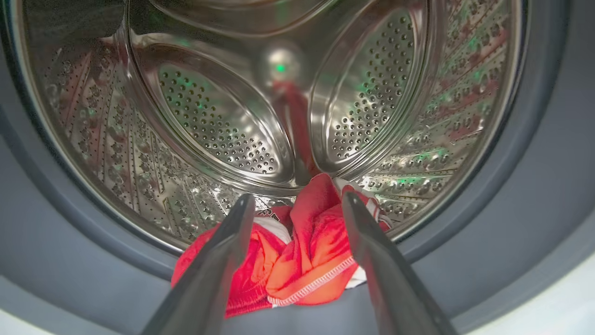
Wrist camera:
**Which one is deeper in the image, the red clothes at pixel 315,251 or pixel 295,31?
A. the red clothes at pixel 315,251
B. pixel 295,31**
B.

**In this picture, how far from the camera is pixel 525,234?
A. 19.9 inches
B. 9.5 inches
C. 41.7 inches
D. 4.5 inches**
D.

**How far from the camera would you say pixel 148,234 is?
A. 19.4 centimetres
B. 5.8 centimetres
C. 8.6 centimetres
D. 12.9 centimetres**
A.

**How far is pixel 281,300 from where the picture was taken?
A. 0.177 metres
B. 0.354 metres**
A.

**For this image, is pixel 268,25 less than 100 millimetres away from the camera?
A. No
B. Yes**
A.

